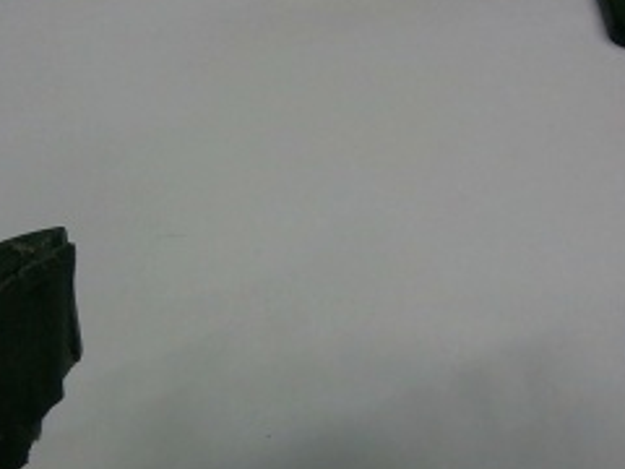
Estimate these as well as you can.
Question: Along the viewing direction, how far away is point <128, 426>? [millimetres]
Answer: I'd say 154 mm.

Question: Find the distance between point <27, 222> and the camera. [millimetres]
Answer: It's 208 mm away.

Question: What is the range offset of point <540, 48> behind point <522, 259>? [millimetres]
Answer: 86 mm.

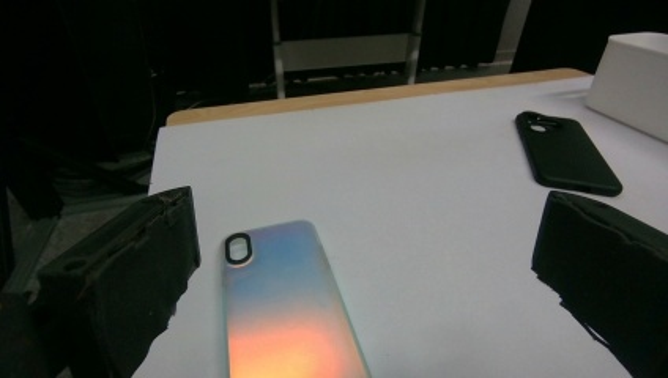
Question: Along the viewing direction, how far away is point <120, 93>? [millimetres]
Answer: I'd say 1243 mm.

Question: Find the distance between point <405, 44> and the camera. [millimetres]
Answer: It's 1865 mm away.

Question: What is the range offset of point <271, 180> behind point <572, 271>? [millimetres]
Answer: 260 mm.

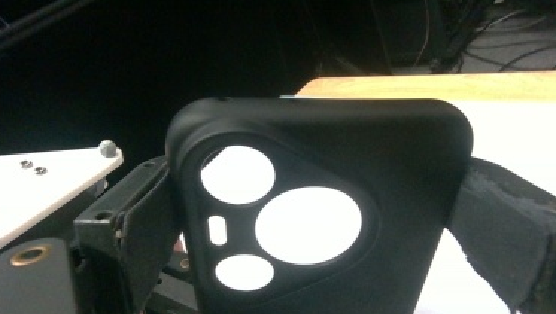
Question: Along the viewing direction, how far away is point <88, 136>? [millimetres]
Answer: I'd say 902 mm.

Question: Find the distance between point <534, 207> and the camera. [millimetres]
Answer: It's 65 mm away.

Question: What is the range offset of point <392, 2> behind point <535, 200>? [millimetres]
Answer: 1294 mm.

